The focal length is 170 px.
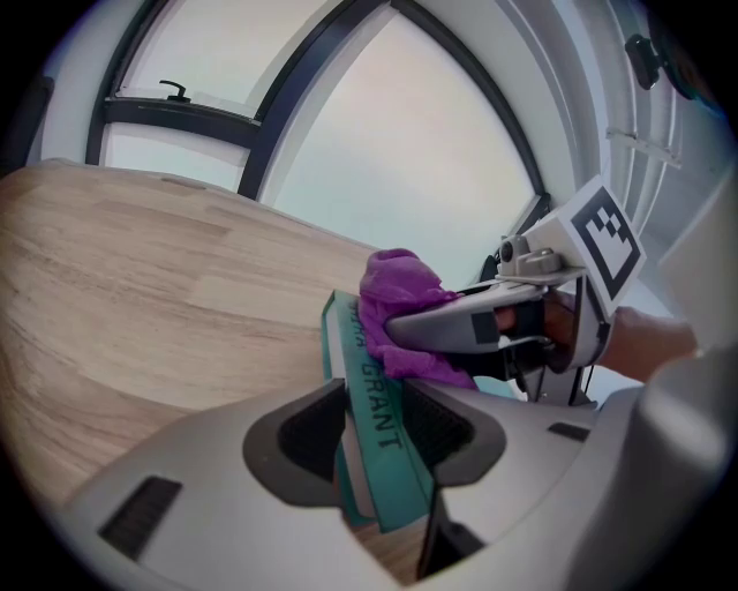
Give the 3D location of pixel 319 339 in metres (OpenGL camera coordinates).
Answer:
(-0.043, -0.042, -0.153)

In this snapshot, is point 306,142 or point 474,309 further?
point 306,142

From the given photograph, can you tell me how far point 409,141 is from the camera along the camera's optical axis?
0.615m

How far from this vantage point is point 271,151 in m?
0.449

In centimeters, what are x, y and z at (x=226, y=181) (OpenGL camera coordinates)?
(-52.9, 42.4, -47.8)

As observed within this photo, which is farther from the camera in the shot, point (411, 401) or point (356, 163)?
point (356, 163)

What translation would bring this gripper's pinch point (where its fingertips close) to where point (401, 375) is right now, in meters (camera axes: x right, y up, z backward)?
(0.015, -0.002, -0.001)

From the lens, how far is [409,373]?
4.41 inches

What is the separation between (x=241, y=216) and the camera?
9.93 inches

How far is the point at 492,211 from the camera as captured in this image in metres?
0.956

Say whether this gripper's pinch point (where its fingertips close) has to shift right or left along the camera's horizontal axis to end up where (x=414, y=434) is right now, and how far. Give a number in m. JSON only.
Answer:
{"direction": "right", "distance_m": 0.022}

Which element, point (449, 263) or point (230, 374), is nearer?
point (230, 374)

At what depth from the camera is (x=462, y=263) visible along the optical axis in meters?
1.196

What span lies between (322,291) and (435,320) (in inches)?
5.90

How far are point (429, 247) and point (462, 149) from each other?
0.586 metres

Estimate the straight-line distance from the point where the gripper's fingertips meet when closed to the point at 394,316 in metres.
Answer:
0.041

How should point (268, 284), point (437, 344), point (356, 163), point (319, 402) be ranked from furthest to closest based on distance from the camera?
point (356, 163), point (268, 284), point (437, 344), point (319, 402)

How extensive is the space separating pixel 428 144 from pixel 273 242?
84.8 centimetres

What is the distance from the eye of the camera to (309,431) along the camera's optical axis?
0.068 metres

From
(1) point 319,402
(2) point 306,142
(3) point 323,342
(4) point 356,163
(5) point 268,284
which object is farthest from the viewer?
(4) point 356,163

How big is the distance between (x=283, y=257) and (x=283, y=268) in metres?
0.026

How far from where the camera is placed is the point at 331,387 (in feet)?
0.322

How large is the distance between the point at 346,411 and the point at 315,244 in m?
0.289

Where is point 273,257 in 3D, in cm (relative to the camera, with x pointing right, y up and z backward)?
(-12.5, 4.9, -21.3)

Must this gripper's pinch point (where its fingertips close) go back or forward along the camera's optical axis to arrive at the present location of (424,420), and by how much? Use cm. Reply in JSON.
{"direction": "back", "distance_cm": 2.8}

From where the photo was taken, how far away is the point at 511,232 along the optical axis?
1085 mm

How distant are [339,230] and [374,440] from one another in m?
0.857
